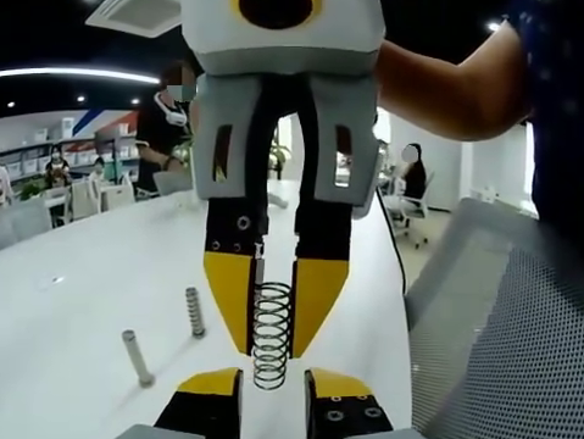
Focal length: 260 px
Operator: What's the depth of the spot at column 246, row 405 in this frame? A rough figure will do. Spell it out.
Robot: one hundred sixty-four millimetres
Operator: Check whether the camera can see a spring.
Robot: yes
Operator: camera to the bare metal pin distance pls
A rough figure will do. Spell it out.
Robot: one hundred sixty-three millimetres
